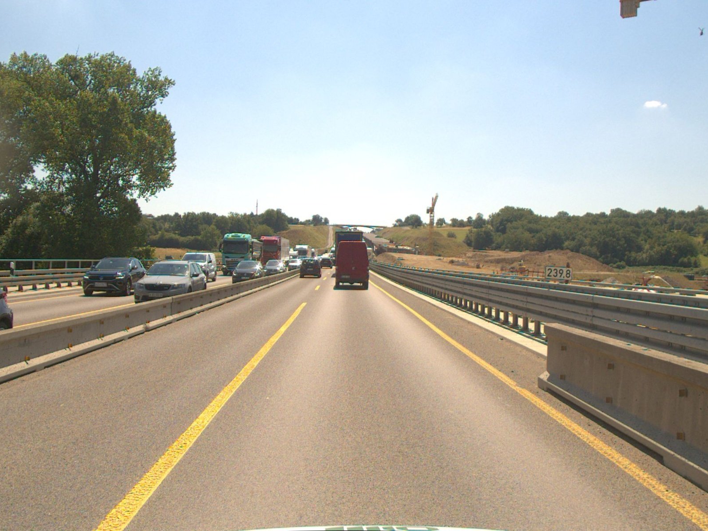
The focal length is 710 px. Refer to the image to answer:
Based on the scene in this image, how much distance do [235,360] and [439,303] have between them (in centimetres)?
1555

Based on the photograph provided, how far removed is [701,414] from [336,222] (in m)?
61.2

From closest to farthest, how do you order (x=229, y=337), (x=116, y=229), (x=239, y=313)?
(x=229, y=337) < (x=239, y=313) < (x=116, y=229)

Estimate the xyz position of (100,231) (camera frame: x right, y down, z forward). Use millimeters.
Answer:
(-26037, -3334, 73107)

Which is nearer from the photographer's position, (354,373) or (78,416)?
(78,416)

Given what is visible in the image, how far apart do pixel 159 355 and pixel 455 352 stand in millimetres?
5105

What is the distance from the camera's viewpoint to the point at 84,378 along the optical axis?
9.23 m

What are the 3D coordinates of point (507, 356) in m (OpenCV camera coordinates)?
(2.59, 1.46, 12.13)

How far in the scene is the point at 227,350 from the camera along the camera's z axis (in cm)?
1236

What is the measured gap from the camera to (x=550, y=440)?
20.8 ft

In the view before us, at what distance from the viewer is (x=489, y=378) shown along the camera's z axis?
980 centimetres

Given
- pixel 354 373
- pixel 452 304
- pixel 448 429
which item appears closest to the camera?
pixel 448 429

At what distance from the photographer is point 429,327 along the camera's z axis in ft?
57.2

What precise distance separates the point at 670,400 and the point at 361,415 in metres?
2.93

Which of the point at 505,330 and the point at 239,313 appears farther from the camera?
the point at 239,313

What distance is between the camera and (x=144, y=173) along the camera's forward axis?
74.3 m

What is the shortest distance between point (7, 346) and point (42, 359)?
0.99 m

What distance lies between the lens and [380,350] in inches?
501

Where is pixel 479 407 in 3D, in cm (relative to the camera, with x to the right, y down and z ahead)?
(137, 147, 782)

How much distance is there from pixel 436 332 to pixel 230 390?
8.43m

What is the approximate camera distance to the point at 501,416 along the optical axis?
7348 mm

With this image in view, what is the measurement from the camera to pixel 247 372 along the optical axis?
9.93 metres

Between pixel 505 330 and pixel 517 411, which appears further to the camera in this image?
pixel 505 330
